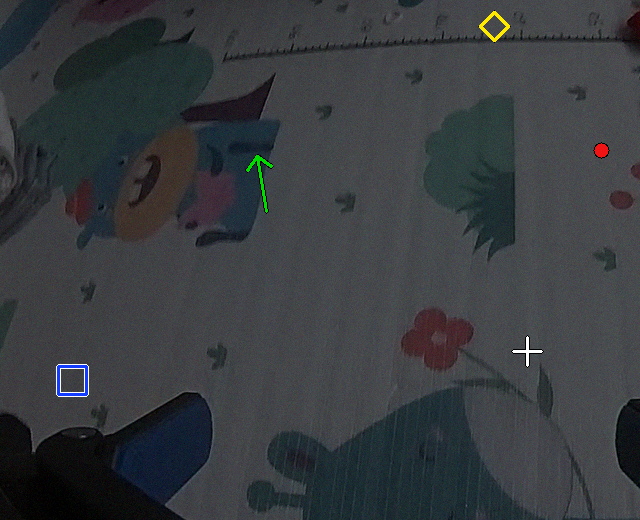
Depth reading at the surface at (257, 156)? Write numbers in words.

seventy-two centimetres

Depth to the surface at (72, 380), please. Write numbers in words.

sixty-two centimetres

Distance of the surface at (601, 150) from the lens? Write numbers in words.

sixty centimetres

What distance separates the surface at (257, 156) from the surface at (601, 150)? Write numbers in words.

thirty-nine centimetres

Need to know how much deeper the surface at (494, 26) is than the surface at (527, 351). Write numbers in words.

twenty-five centimetres

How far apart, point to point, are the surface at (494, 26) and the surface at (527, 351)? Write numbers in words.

forty-seven centimetres

